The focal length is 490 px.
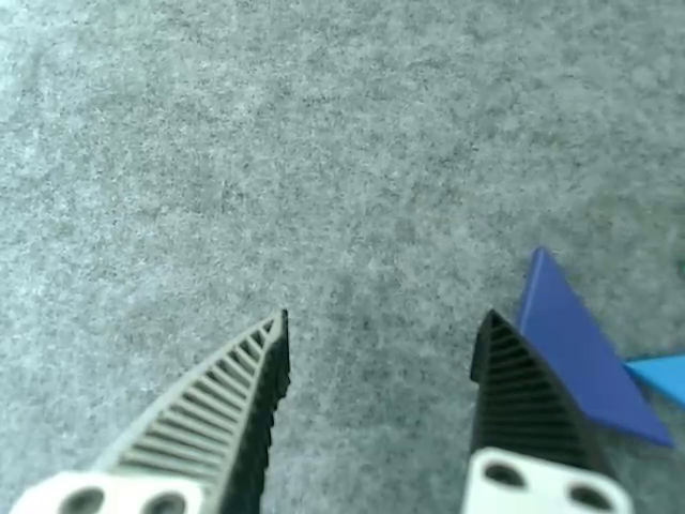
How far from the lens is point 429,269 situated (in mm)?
152

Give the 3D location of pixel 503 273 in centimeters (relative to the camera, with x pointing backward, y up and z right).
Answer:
(-15.0, -0.4, 5.3)

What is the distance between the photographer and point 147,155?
17.4 cm

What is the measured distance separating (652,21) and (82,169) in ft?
0.677

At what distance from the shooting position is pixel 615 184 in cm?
15.4

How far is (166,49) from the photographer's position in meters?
0.187

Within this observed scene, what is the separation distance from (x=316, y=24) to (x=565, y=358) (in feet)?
0.470

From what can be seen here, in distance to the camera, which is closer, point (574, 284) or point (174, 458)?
point (174, 458)

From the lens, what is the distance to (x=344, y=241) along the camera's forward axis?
0.157 m

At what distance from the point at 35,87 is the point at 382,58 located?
0.134 meters

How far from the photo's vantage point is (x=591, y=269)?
5.89 inches

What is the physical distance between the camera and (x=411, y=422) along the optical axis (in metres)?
0.142

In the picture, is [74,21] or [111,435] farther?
[74,21]

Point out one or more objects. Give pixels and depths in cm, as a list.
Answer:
- dark blue triangle [579, 353]: 13.2 cm

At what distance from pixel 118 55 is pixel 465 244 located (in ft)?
0.492

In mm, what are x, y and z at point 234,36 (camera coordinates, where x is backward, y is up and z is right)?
(-185, 85, -38)

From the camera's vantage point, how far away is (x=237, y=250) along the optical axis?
0.526ft
